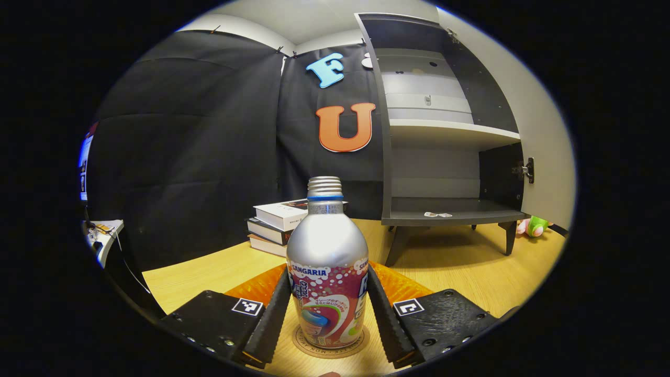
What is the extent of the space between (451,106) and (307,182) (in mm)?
758

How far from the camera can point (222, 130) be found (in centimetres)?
61.8

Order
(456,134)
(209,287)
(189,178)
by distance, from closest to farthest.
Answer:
1. (209,287)
2. (456,134)
3. (189,178)

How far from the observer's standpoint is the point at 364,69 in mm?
706

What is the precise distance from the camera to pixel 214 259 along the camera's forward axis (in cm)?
31.4

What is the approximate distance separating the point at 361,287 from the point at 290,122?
2.968 ft

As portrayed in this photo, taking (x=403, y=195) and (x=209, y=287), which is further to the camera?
(x=403, y=195)

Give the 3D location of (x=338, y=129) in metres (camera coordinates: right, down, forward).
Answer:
(0.028, -0.323, 0.738)

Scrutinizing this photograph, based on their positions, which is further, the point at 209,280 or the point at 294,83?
the point at 294,83

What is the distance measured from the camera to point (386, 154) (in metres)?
0.279

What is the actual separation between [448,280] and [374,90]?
90.0 centimetres

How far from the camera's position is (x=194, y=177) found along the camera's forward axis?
1.810 feet

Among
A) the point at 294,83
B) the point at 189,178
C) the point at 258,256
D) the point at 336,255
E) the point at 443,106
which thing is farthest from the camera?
the point at 294,83

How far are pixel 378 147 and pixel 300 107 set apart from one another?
50.7 cm

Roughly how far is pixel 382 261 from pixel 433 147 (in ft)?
1.284

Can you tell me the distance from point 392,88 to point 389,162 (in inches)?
18.01

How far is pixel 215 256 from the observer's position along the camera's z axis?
12.85 inches

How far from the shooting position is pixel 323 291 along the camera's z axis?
0.301 ft

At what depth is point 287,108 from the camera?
2.696 feet

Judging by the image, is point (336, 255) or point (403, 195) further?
point (403, 195)

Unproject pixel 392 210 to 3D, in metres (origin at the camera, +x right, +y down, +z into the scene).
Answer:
(0.127, 0.051, 0.341)

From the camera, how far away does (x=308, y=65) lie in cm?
81.6

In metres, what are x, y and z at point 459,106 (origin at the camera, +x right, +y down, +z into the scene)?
(0.471, -0.352, 0.413)
